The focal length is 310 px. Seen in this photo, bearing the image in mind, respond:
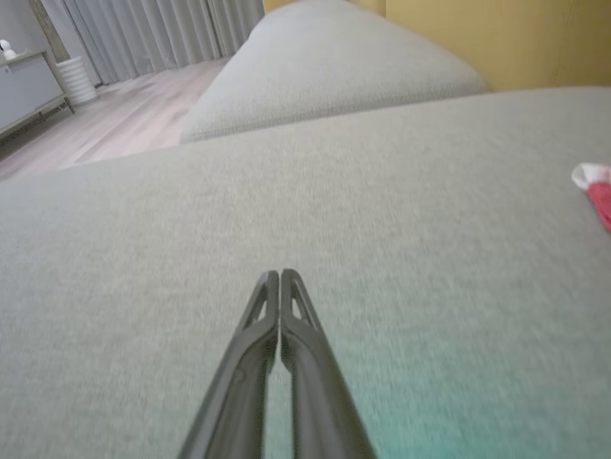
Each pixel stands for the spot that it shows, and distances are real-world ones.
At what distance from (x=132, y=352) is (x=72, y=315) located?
0.188ft

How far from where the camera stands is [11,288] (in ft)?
0.66

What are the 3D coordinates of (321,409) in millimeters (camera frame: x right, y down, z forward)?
(3, 33, 56)

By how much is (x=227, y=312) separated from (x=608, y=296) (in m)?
0.18

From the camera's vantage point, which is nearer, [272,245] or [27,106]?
[272,245]

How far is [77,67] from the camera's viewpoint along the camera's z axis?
8.675 ft

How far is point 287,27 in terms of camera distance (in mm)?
1172

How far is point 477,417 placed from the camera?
11.6cm

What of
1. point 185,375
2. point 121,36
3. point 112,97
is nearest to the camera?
point 185,375

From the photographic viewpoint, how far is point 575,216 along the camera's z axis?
0.19 m

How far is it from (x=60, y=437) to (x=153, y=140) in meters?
1.72

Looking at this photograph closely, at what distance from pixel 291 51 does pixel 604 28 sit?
1.881 feet

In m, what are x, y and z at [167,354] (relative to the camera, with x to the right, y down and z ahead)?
(-0.068, 0.062, 0.145)

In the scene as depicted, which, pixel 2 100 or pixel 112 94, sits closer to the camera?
pixel 2 100

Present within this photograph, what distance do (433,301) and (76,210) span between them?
12.03 inches

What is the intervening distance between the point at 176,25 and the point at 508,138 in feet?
12.17

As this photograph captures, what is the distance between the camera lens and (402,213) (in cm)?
20.4

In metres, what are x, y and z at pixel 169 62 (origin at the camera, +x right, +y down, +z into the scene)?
(-1.424, -1.750, 3.286)

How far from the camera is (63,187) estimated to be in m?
0.33

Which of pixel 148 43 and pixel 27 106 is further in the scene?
pixel 148 43

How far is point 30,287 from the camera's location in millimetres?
197

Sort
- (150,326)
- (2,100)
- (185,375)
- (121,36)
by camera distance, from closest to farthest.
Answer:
(185,375), (150,326), (2,100), (121,36)

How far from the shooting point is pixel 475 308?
14.8 cm
